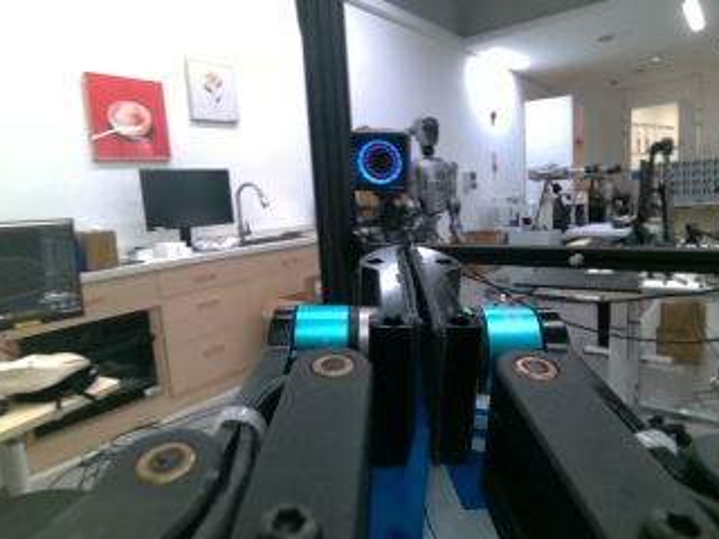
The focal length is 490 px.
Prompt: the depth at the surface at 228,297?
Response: 2.90 m

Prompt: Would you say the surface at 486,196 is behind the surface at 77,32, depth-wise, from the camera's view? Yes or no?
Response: yes

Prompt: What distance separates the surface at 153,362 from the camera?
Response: 2.59 m

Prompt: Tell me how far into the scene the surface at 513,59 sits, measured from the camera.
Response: 6.02 m

